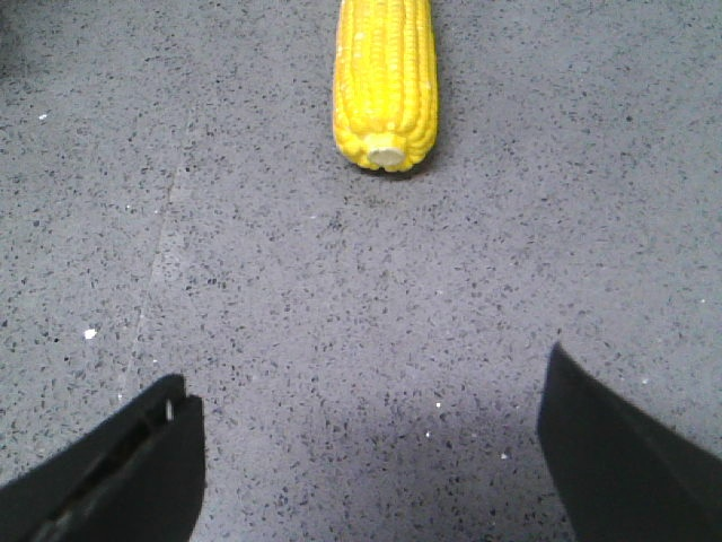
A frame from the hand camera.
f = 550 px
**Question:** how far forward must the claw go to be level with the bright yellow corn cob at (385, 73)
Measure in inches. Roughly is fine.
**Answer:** The bright yellow corn cob at (385, 73): 7in.

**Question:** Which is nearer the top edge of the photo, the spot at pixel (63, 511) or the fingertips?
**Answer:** The fingertips are closer to the top edge than the spot at pixel (63, 511).

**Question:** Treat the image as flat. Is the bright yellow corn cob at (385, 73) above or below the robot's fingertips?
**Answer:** In the image, the bright yellow corn cob at (385, 73) is above the robot's fingertips.

